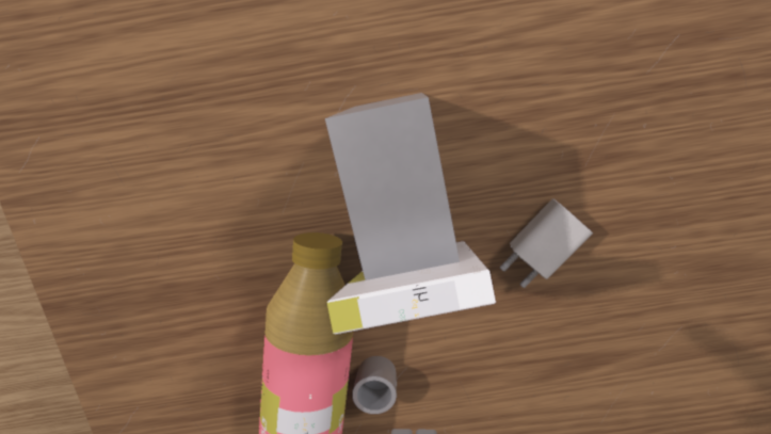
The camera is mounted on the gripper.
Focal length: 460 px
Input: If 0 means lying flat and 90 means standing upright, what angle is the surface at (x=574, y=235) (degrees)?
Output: 0°.
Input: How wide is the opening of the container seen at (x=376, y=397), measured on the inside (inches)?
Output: 0.9 inches.
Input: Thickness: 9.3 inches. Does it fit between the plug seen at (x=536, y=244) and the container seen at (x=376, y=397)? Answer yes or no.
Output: No.
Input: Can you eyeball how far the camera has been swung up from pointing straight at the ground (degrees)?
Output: 16°.
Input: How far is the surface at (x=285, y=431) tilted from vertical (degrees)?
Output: 78°.
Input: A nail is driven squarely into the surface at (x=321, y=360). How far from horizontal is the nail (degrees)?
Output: 63°.
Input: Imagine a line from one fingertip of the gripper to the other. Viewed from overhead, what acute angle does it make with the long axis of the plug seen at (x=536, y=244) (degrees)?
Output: 50°.
